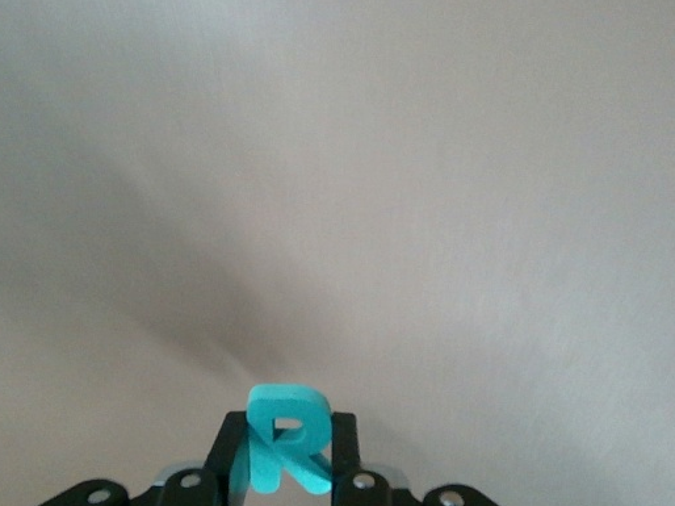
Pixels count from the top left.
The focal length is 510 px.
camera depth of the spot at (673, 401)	0.221m
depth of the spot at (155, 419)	0.219m
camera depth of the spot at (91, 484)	0.108m
